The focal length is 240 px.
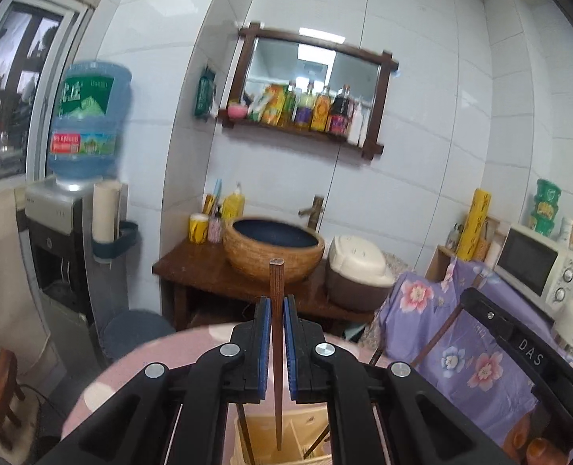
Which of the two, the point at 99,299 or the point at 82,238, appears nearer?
the point at 82,238

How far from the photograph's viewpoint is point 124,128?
671 millimetres

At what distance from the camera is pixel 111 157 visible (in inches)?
24.75

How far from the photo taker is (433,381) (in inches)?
25.54

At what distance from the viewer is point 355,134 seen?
965mm

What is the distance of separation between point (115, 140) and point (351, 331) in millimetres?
1074

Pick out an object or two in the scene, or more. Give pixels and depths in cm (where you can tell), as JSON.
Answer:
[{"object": "dark wooden chopstick", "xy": [276, 355]}, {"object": "basin", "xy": [273, 249], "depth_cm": 75.7}, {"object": "microwave", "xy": [534, 264]}, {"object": "water dispenser", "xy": [78, 133]}]

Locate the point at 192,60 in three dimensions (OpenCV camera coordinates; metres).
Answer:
(-0.307, -0.584, 0.620)

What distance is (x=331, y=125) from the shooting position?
93.4cm

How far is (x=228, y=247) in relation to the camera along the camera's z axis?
0.821m

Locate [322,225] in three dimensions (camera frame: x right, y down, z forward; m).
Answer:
(0.175, -0.035, 1.168)

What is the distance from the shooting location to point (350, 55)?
0.907 m

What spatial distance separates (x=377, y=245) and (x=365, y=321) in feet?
1.722

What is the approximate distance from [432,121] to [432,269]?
805 mm

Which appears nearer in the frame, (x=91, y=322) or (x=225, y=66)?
(x=91, y=322)

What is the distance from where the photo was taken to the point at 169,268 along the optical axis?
75.8cm

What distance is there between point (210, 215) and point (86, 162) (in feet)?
2.014

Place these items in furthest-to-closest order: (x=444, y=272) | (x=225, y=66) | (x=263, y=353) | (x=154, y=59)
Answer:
(x=444, y=272), (x=225, y=66), (x=154, y=59), (x=263, y=353)
